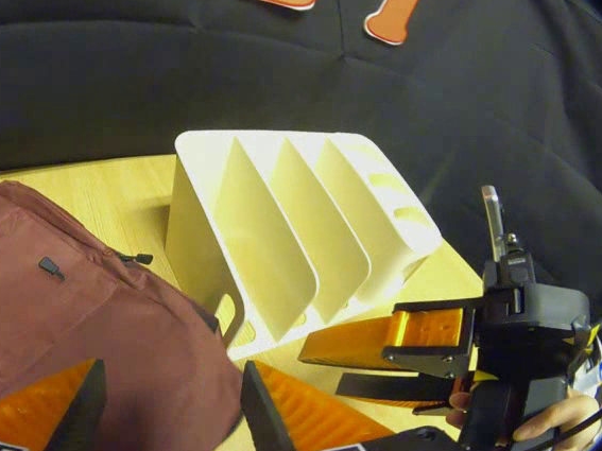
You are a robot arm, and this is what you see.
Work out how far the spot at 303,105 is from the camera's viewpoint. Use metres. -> 0.680 m or so.
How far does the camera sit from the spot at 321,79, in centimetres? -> It's about 64.0 cm away.
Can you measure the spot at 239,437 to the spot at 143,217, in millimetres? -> Straight line: 394 mm.
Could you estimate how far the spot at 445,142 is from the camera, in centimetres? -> Depth: 111.0 cm.
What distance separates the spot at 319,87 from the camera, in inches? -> About 25.9 in.
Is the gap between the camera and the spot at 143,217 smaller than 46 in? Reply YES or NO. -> YES
